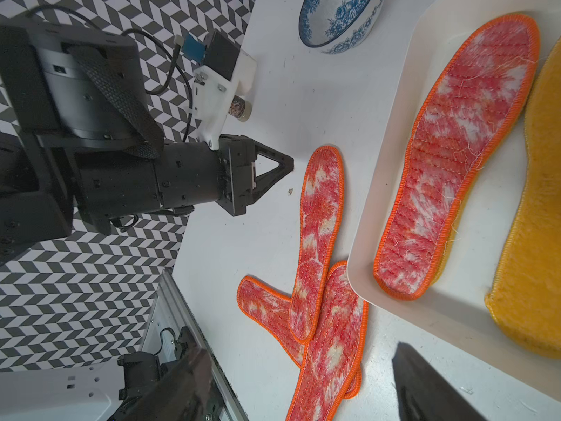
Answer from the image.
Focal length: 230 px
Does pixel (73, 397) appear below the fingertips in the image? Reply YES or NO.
YES
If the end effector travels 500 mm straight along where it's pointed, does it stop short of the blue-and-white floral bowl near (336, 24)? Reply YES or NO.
NO
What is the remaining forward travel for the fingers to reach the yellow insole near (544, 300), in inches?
~2.5 in
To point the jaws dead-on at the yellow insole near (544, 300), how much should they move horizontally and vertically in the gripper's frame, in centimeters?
18.4 cm right and 3.4 cm down
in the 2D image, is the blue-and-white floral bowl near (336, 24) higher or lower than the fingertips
higher
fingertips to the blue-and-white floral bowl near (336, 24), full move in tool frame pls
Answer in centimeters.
7.1 cm right, 17.0 cm up and 34.7 cm forward
